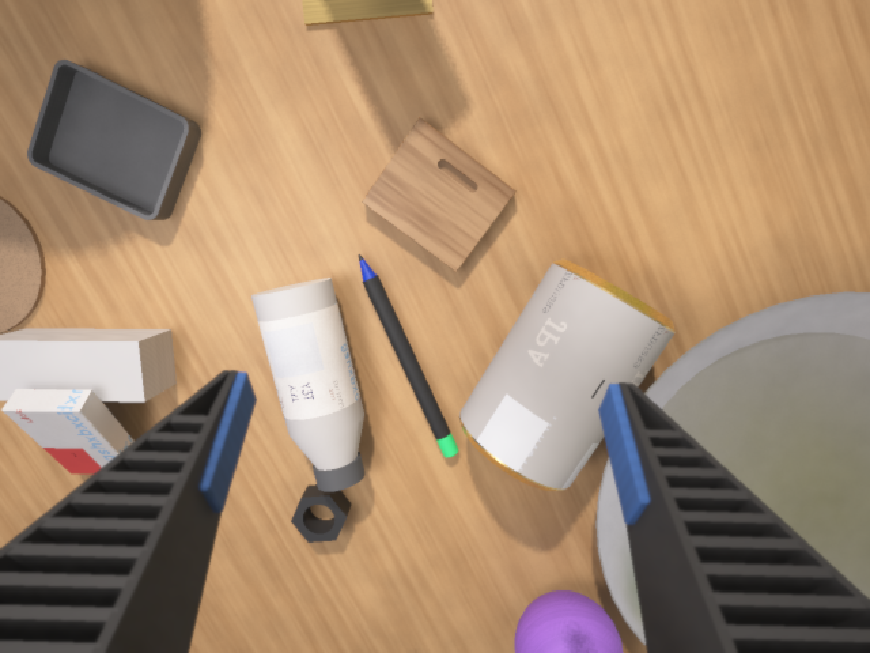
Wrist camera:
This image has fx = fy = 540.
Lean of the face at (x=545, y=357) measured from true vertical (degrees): 55
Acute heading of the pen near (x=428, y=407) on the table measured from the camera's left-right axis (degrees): 66
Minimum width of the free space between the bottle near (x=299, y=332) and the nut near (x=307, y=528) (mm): 12
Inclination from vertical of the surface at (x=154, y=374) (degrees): 0
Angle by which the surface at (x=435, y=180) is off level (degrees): 0
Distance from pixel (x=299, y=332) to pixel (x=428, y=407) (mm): 95
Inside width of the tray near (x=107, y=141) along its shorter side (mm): 58
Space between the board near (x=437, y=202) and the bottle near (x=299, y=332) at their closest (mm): 46
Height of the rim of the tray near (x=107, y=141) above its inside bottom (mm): 13
